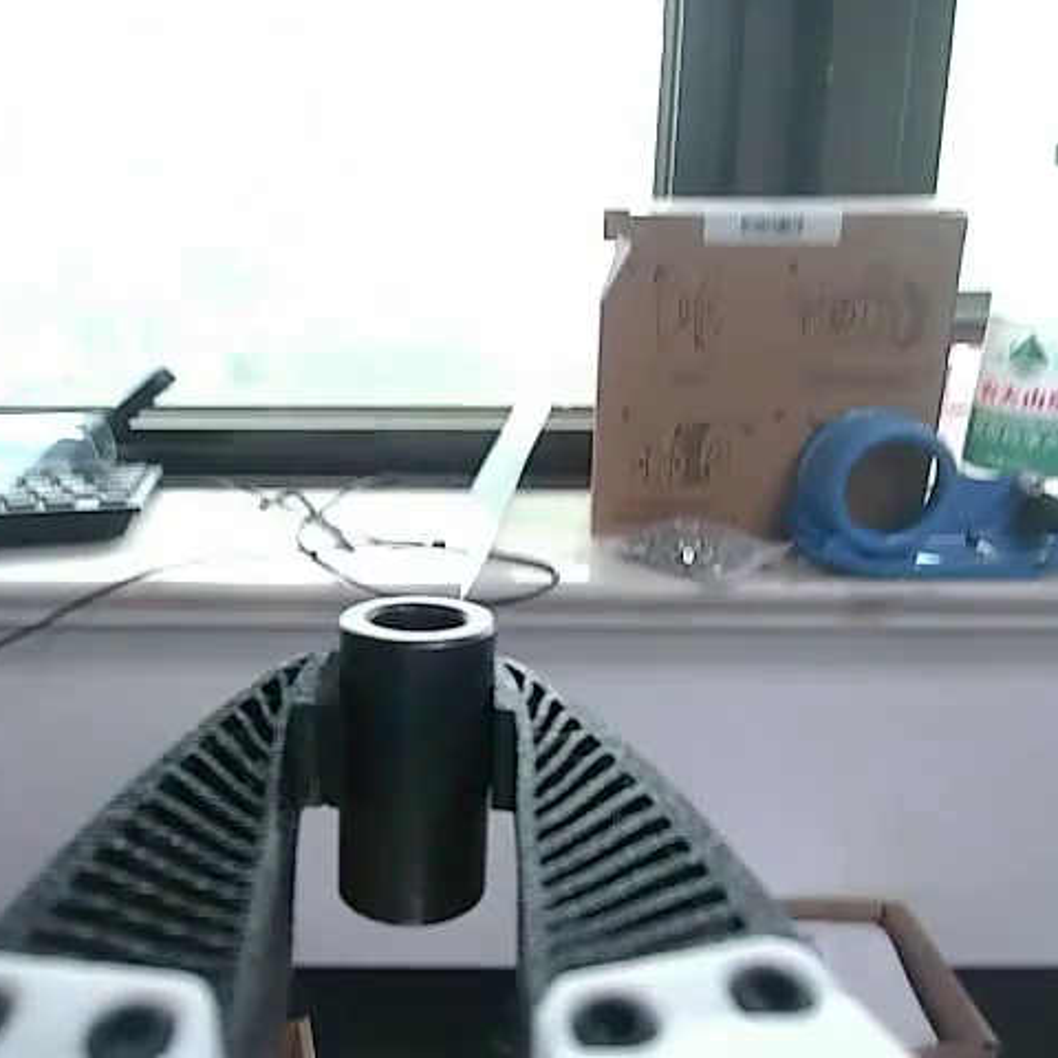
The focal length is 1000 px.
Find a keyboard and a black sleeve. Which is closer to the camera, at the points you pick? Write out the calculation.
Keyboard: at (58, 494), depth: about 54.4 cm
Black sleeve: at (415, 770), depth: about 12.5 cm
Compare the depths: 12.5 < 54.4
Answer: black sleeve
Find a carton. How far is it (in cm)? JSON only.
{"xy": [776, 364], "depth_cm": 50.0}
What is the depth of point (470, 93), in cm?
70.9
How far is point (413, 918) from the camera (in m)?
0.128
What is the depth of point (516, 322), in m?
0.753
